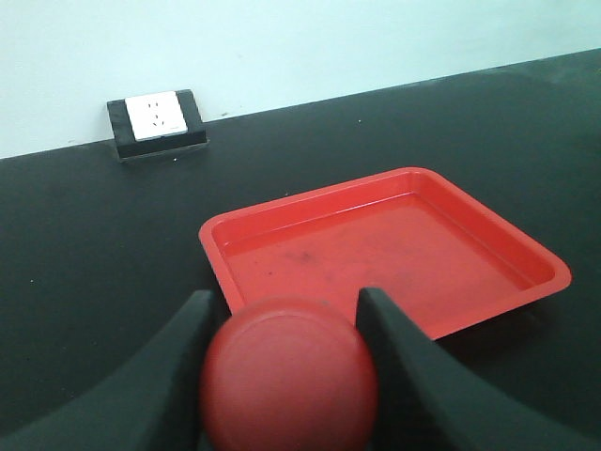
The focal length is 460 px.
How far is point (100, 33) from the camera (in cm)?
74.8
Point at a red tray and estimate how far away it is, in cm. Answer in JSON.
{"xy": [399, 230], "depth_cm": 57.6}
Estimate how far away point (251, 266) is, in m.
0.531
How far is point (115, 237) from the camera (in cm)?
59.1
